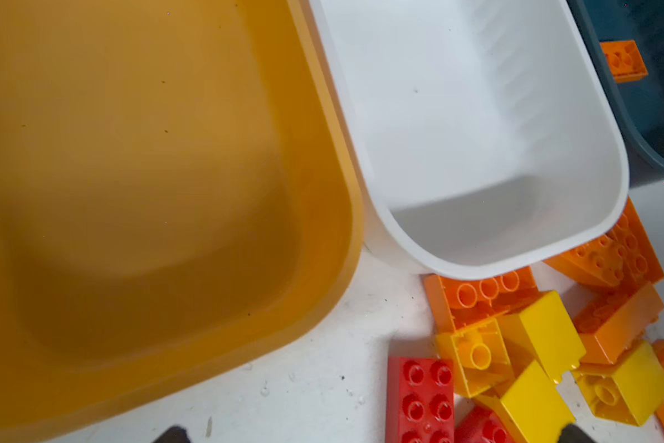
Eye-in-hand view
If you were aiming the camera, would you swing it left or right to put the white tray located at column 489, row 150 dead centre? right
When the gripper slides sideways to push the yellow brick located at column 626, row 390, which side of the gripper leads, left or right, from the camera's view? right
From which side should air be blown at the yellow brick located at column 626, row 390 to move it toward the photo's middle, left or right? right
